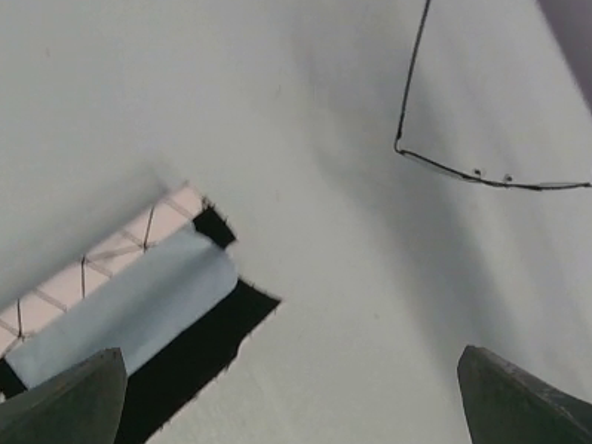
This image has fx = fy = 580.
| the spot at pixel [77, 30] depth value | 38 centimeters |
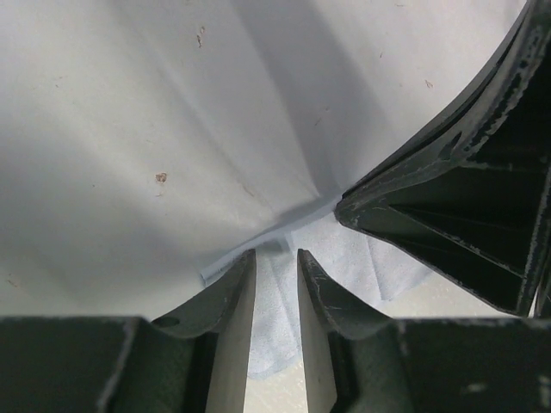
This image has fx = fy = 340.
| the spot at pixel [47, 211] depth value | 12 centimeters |
